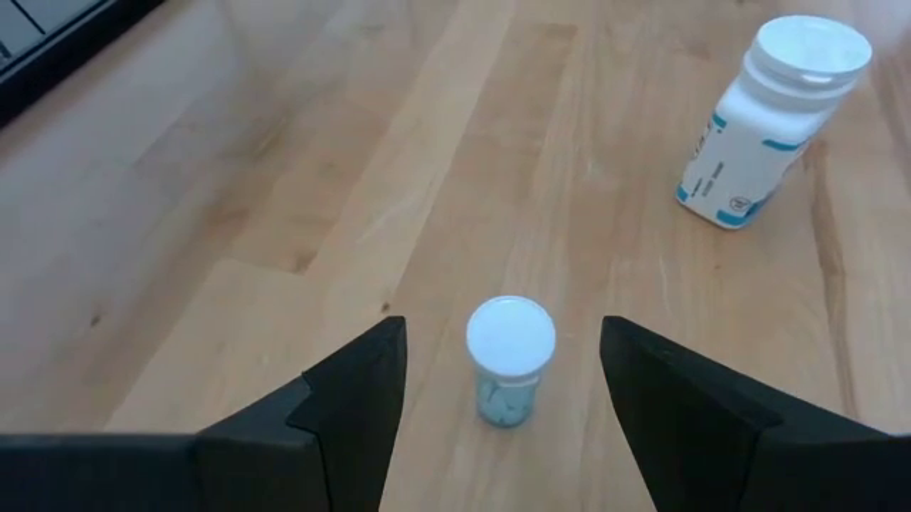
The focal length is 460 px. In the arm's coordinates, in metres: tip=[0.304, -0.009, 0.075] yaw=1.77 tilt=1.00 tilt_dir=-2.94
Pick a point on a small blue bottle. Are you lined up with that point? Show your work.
Small blue bottle: pixel (511, 360)
Going straight down, the gripper lands at: (495, 386)
Offset right in the picture ≈ 0.004 m
Offset up in the picture ≈ 0.006 m
Picture right, in the arm's axes = (cos(yaw), sin(yaw)) = (cos(1.77), sin(1.77)) = (-0.198, 0.980)
Picture up, in the arm's axes = (-sin(yaw), cos(yaw)) = (-0.980, -0.198)
Move = offset right × picture right + offset up × picture up = 0.004 × (-0.198, 0.980) + 0.006 × (-0.980, -0.198) = (-0.007, 0.003) m
Goal = tip + move = (0.304, -0.009) + (-0.007, 0.003) = (0.297, -0.006) m
Distance to move = √((-0.007)² + 0.003²) = 0.008 m
Lined up (within 0.02 m)? 0.008 < 0.02, so yes
